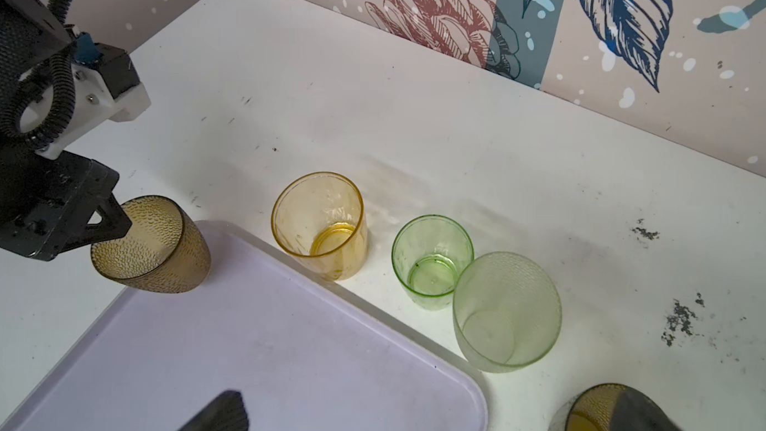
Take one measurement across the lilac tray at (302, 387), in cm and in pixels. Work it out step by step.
True size ≈ 40.2 cm
Edge pixels: (45, 379), (471, 379)
Size in pixels = 471 - 45 = 426 px
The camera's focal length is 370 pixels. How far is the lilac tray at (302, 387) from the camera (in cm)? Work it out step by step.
Distance = focal length · true size / size in pixels = 370 · 40.2 / 426 = 34.9 cm
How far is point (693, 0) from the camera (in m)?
0.386
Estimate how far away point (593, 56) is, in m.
0.478
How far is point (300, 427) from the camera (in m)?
0.334
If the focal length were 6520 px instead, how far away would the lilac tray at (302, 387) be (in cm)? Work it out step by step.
Distance = focal length · true size / size in pixels = 6520 · 40.2 / 426 = 615.3 cm
